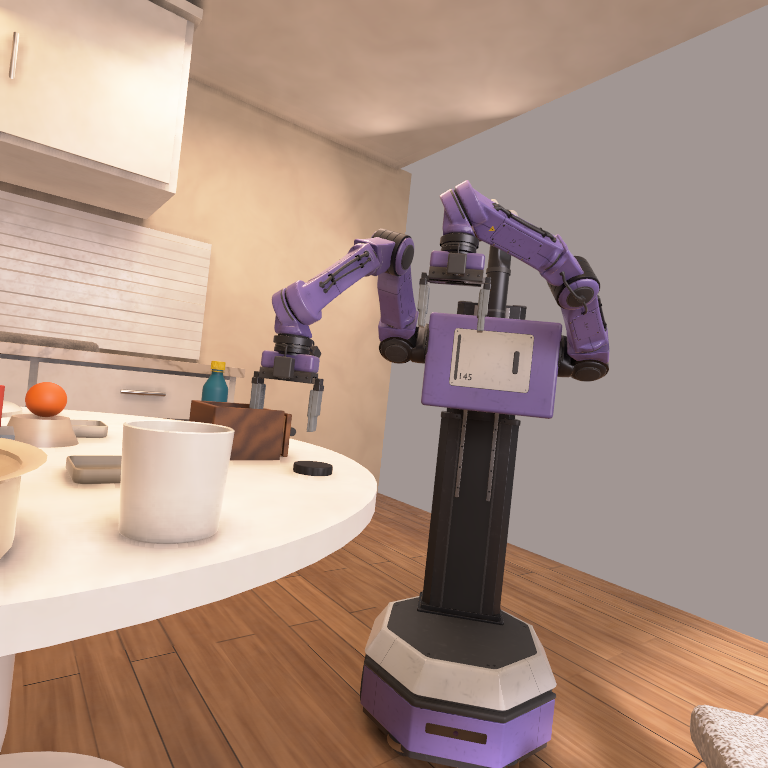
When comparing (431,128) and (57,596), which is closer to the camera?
(57,596)

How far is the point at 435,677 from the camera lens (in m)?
1.194

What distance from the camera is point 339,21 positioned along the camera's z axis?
255.2 centimetres

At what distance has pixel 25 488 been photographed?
52.3 cm

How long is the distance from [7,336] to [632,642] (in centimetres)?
297.5

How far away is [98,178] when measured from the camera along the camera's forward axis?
8.054 ft

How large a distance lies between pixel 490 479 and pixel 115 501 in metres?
1.124

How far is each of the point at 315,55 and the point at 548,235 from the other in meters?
2.534

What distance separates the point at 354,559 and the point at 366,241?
1948 mm

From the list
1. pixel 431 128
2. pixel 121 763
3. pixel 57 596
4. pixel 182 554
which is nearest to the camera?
pixel 57 596

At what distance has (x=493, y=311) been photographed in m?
1.337

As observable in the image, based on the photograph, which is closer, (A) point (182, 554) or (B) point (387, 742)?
(A) point (182, 554)

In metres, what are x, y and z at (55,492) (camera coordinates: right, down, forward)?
(-0.337, 0.111, 0.520)

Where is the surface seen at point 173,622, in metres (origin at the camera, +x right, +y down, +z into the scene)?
(-0.730, 0.828, 1.756)

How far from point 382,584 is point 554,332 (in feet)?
4.993

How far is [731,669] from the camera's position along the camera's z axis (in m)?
1.844

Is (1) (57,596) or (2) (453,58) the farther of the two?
(2) (453,58)

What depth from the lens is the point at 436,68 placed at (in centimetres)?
284.1

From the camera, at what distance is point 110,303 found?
2.975 meters

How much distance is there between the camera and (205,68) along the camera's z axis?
3073 mm

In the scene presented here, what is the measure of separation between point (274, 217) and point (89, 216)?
1.162 m

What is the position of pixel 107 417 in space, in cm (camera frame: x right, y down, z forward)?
(-67.0, 8.1, 122.5)

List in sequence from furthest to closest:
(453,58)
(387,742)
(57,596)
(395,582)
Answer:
(453,58)
(395,582)
(387,742)
(57,596)
